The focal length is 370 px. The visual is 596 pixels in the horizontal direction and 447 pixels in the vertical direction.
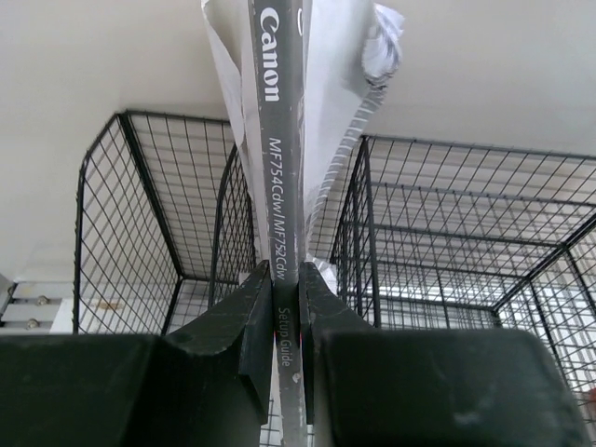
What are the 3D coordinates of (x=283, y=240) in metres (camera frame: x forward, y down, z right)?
(0.112, 0.004, -0.005)

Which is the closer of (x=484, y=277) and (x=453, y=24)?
(x=453, y=24)

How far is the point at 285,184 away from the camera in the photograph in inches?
4.02

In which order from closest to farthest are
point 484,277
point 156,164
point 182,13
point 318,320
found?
point 318,320, point 182,13, point 156,164, point 484,277

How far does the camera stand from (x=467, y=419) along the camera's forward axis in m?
0.029

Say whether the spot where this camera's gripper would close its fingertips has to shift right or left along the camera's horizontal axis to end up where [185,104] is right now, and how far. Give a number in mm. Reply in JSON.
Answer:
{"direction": "left", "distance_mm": 76}

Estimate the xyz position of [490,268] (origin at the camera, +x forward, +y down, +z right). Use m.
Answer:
(0.400, 0.044, 0.210)

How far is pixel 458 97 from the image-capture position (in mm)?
255

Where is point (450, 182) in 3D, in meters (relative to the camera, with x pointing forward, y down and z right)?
(0.303, -0.039, 0.125)

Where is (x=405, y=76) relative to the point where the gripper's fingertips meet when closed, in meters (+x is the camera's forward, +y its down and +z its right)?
(0.092, -0.117, 0.076)

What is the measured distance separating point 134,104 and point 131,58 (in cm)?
3.6

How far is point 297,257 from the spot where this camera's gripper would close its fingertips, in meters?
0.032

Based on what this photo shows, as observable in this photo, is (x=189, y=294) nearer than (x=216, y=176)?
No

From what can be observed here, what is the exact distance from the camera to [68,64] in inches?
9.09

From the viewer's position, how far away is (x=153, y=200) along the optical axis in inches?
13.31

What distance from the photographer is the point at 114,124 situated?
0.266 metres

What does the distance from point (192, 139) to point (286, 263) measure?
0.199 m

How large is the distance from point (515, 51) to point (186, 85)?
0.703 ft

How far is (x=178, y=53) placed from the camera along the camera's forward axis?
8.94 inches

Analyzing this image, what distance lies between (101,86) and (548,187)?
355mm

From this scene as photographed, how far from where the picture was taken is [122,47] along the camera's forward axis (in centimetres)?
22.3

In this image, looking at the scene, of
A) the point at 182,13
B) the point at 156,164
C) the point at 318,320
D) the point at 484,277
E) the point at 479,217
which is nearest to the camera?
the point at 318,320

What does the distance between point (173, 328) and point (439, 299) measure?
1.067 feet

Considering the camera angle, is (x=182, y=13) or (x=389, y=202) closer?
(x=182, y=13)

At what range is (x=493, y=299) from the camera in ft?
1.462

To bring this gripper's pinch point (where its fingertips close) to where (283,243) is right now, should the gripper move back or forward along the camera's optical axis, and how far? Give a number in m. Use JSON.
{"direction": "back", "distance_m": 0.036}

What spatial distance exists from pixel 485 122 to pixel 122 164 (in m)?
0.286
